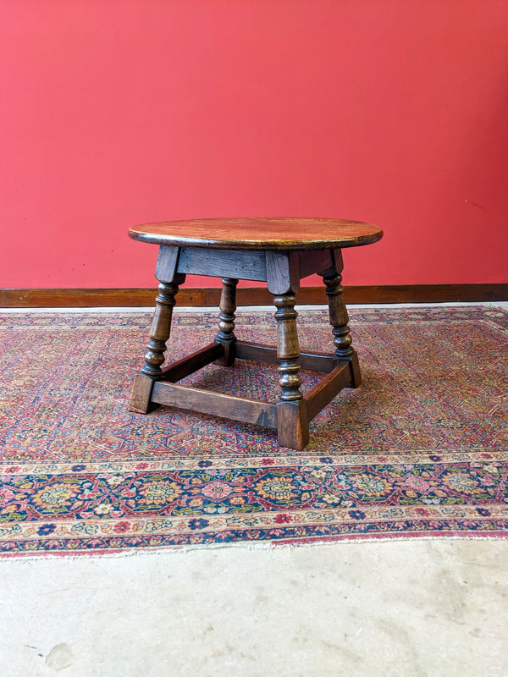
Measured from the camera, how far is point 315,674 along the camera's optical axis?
0.93 metres

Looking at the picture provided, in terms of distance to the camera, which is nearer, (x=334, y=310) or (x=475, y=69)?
(x=334, y=310)

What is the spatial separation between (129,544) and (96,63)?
2.76 metres

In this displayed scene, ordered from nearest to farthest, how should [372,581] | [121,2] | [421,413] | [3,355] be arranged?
1. [372,581]
2. [421,413]
3. [3,355]
4. [121,2]

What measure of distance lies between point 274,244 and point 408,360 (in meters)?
1.20

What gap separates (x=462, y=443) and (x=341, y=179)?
200 centimetres

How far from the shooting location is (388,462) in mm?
1569

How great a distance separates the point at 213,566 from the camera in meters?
1.17

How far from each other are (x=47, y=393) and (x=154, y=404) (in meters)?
0.44

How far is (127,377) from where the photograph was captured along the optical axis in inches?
88.4

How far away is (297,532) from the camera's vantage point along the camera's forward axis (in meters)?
1.27

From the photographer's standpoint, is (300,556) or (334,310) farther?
(334,310)

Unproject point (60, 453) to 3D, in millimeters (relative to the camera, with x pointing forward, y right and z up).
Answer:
(1631, -571, -339)

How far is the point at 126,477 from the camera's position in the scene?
1493 millimetres

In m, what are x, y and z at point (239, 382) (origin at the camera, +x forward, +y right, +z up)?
(2.21, -0.06, -0.17)

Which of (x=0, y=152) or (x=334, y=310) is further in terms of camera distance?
(x=0, y=152)

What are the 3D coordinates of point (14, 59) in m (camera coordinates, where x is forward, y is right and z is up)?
(3.04, -1.32, 1.54)

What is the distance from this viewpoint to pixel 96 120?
123 inches

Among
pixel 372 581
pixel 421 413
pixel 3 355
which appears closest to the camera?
pixel 372 581

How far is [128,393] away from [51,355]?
2.02ft

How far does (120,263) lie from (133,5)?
4.59 feet

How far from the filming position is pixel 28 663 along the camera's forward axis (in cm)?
94

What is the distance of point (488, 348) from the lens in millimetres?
2627
